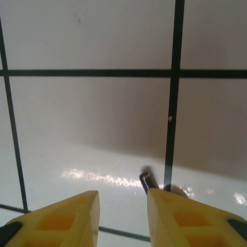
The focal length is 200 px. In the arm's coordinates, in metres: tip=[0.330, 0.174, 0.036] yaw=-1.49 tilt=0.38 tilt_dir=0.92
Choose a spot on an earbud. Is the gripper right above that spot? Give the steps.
Earbud: at (143, 181)
Where the gripper would land: (134, 176)
Offset right in the picture: about 0.005 m
Offset up in the picture: about -0.001 m
Picture right, in the arm's axes = (cos(yaw), sin(yaw)) = (cos(-1.49), sin(-1.49)) = (0.081, -0.997)
Picture up, in the arm's axes = (-sin(yaw), cos(yaw)) = (0.997, 0.081)
Move = offset right * picture right + offset up * picture up = 0.005 * (0.081, -0.997) + (-0.001) * (0.997, 0.081) = (-0.001, -0.005) m
Target = tip + move = (0.330, 0.174) + (-0.001, -0.005) = (0.329, 0.169) m
Distance to move = sqrt((-0.001)^2 + (-0.005)^2) = 0.005 m
Lined up (within 0.02 m)? 0.005 < 0.02, so yes
